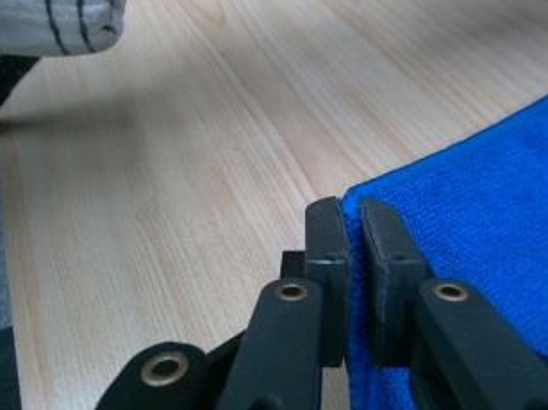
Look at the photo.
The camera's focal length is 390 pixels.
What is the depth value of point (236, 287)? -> Roughly 5.4 in
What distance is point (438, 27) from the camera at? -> Roughly 7.5 in
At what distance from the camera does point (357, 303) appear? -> Roughly 3.3 in
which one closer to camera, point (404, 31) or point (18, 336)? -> Point (18, 336)
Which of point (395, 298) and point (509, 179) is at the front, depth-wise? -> Point (395, 298)
